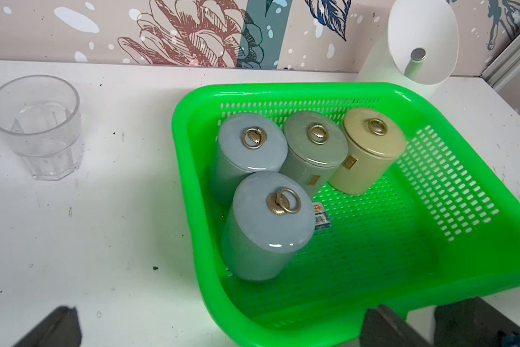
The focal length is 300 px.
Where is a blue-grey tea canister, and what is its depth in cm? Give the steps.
Pixel: (316, 139)
Edge pixels: (283, 127), (335, 171)
Span in the image = sqrt((335 - 283)**2 + (171 - 127)**2) = 68 px
Real span ~ 7.2 cm
Distance from the camera = focal length * real span / span in the image = 300 * 7.2 / 68 = 31.8 cm
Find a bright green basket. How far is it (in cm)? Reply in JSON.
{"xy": [433, 240], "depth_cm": 39.9}
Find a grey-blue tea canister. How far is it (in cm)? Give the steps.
Pixel: (268, 231)
Edge pixels: (253, 280), (285, 175)
Span in the image = sqrt((285 - 253)**2 + (280 - 175)**2) = 110 px
Real span ~ 10.0 cm
Distance from the camera = focal length * real span / span in the image = 300 * 10.0 / 110 = 27.3 cm
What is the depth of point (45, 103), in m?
0.339
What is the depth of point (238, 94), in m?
0.367
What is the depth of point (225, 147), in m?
0.319
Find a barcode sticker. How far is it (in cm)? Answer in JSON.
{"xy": [325, 217], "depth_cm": 39.5}
